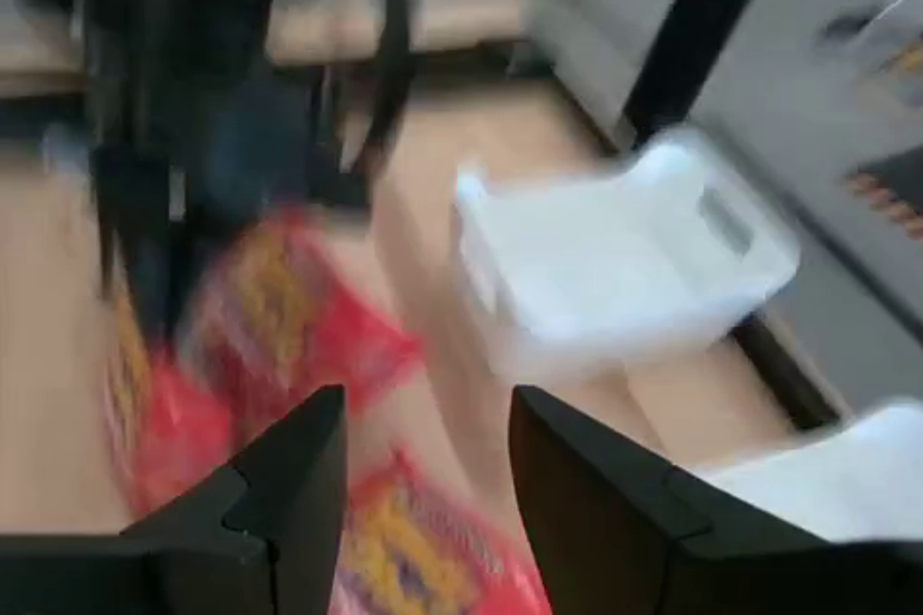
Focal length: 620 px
<question>Could you check if the red packet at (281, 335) is to the left or right of the white bin at (623, 258) in this image?
A: left B: right</question>
<answer>A</answer>
<question>Is the white bin at (623, 258) too wide for the fingers, given they open to 40 cm?
A: Yes B: No</question>
<answer>B</answer>
